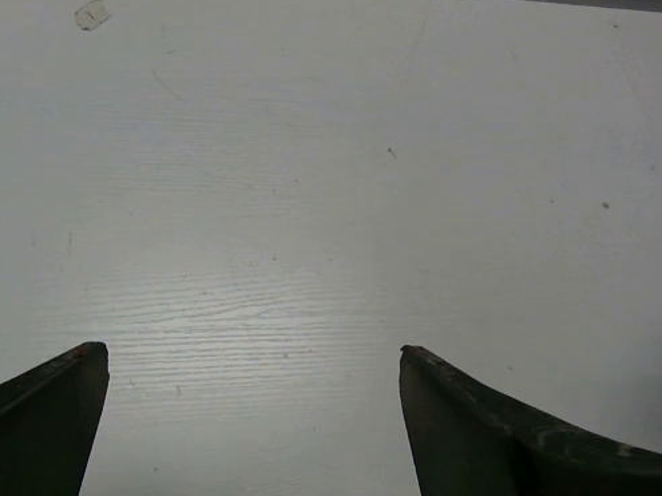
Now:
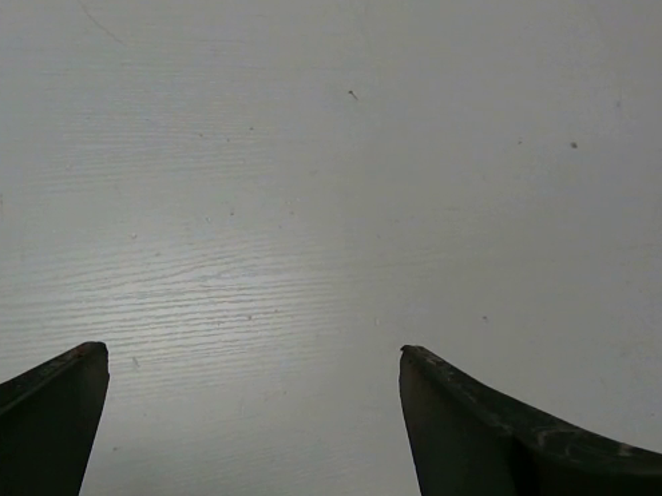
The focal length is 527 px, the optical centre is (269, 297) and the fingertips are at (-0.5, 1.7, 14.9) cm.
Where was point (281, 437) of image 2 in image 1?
[308, 470]
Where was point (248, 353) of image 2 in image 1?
[281, 389]
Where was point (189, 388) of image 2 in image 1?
[226, 418]
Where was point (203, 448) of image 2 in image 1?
[235, 475]
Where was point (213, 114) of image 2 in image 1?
[262, 167]
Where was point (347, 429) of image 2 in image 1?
[370, 467]
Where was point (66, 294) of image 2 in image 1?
[120, 325]
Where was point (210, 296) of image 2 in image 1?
[250, 333]
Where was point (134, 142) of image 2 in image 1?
[189, 190]
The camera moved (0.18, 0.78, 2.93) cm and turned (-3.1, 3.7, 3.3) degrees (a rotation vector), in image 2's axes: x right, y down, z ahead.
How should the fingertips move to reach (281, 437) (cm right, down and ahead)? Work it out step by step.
Same point in image 1: (308, 470)
Lens distortion: small
Corrected for the turn = (308, 470) rotated by (3.1, -3.7, -3.3) degrees = (282, 437)
Parallax in x = 282 − 281 = 1 px, too small to triangulate
Depth ≈ 33.9 cm
Right of the camera = (x − centre x) × depth / focal length = (281 − 269) × 33.9 / 527 = 0.8 cm
Down from the camera = (y − centre y) × depth / focal length = (437 − 297) × 33.9 / 527 = 9.0 cm
From the fingertips = (right, down, depth) − fingertips = (0.8, 9.0, 33.9) − (-0.5, 1.7, 14.9) = (1.3, 7.3, 19.0) cm
Between the fingers? no
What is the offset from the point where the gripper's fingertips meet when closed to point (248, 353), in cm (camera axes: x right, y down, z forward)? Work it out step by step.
Same point in image 1: (281, 389)
Lens distortion: small
Corrected for the turn = (281, 389) rotated by (3.1, -3.7, -3.3) degrees = (251, 360)
Parallax in y = 360 − 353 = 7 px, too small to triangulate
Depth ≈ 34.5 cm
Right of the camera = (x − centre x) × depth / focal length = (248 − 269) × 34.5 / 527 = -1.4 cm
Down from the camera = (y − centre y) × depth / focal length = (353 − 297) × 34.5 / 527 = 3.7 cm
From the fingertips = (right, down, depth) − fingertips = (-1.4, 3.7, 34.5) − (-0.5, 1.7, 14.9) = (-0.9, 2.0, 19.6) cm
Between the fingers? no
